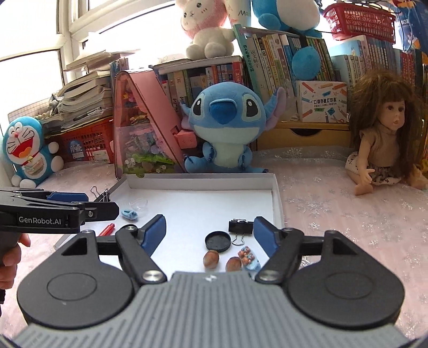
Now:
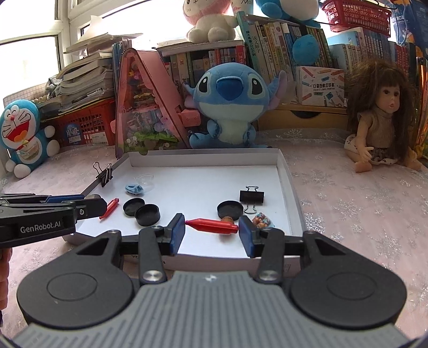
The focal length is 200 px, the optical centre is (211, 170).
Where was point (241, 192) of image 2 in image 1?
[230, 223]
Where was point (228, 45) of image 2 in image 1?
[224, 61]
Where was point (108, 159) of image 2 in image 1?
[109, 178]
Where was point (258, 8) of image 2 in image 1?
[256, 20]
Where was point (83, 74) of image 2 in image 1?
[82, 92]
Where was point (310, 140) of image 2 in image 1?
[310, 160]
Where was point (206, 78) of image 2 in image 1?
[200, 100]
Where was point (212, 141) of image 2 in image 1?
[207, 165]
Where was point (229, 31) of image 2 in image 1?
[227, 45]
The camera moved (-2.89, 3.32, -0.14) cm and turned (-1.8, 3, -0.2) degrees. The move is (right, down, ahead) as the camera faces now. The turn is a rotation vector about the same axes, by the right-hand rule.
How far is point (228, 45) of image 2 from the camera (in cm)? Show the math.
Same point in image 1: (224, 61)
Lens distortion: too large to triangulate
Depth ~ 40.3 cm
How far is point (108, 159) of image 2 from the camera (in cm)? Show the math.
Same point in image 1: (109, 178)
Lens distortion: too large to triangulate
Depth ~ 44.2 cm
